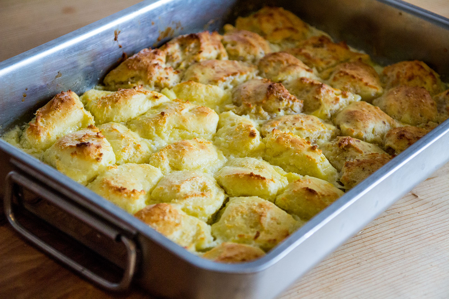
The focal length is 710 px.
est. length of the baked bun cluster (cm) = 37
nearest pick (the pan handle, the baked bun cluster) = pan handle
